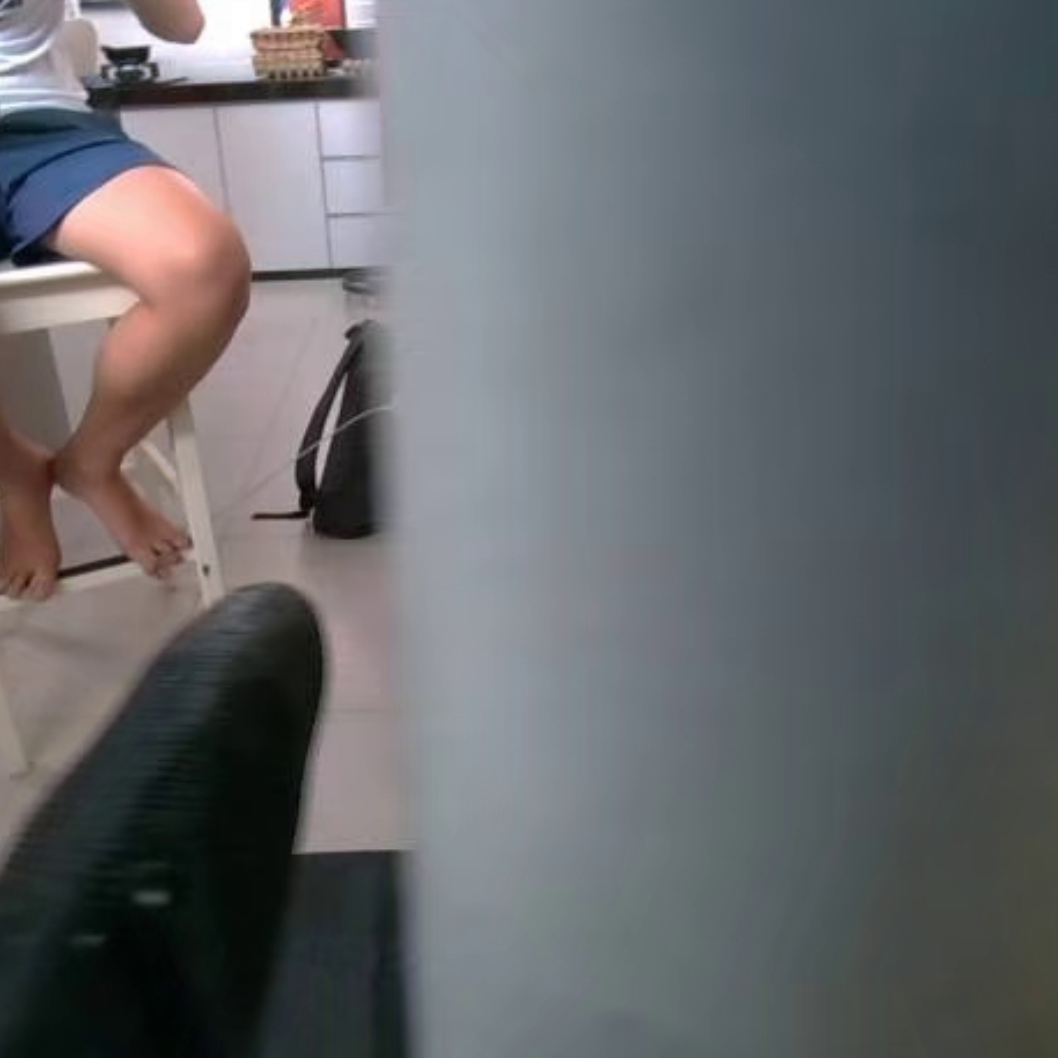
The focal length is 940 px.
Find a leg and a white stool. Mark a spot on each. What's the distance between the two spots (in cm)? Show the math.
Leg: at (142, 225), depth ~ 100.1 cm
White stool: at (3, 299), depth ~ 102.8 cm
Gap in the image plane ~ 17.9 cm
Depth gap = 102.8 - 100.1 = 2.7 cm
Total distance = sqrt(gap in the image plane**2 + depth gap**2) = sqrt(17.9**2 + 2.7**2) = 18.1 cm
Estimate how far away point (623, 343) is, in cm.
7.8
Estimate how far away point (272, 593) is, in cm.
10.0
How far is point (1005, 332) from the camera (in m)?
0.070
